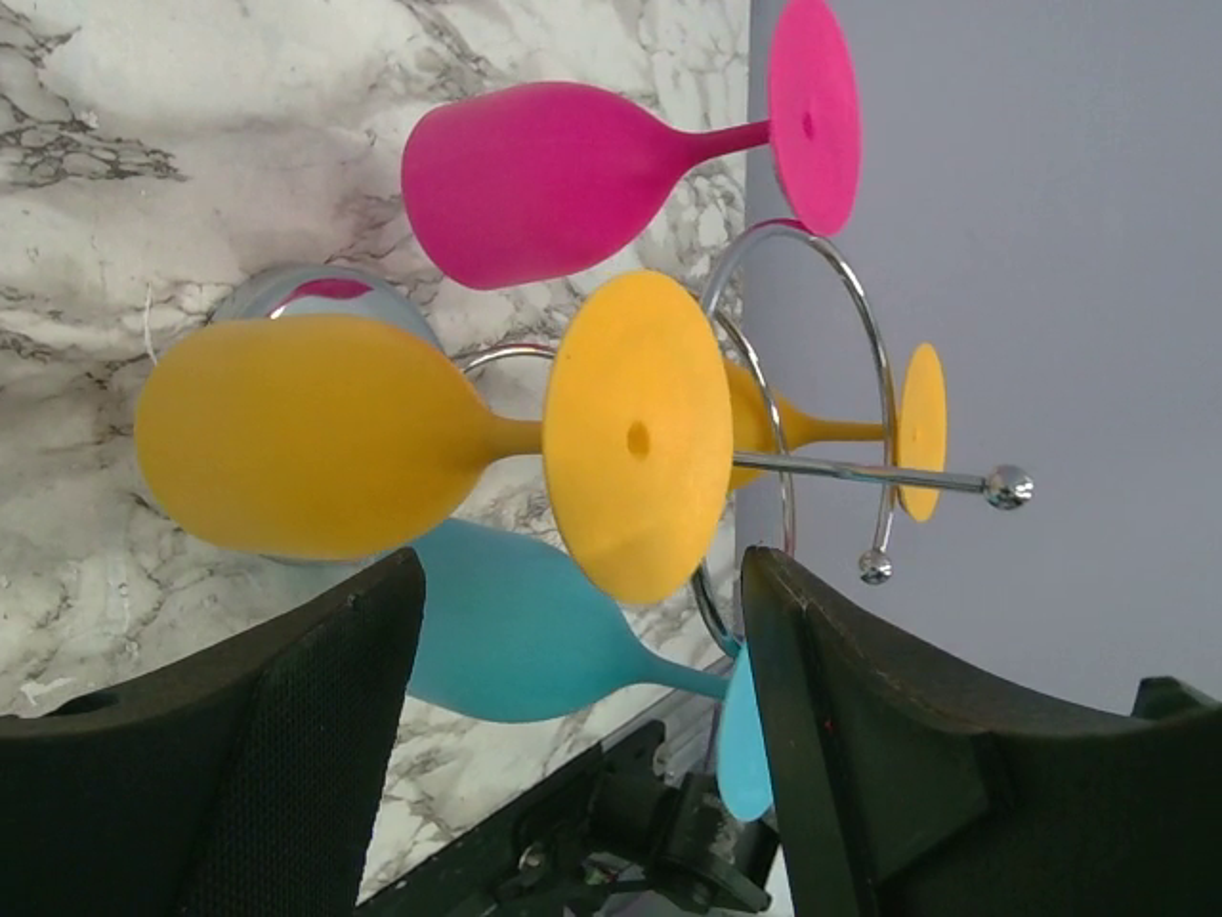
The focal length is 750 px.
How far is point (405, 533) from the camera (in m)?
0.222
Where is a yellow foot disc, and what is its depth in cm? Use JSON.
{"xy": [638, 425], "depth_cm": 17.2}
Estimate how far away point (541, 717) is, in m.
0.287
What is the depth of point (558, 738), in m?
0.560
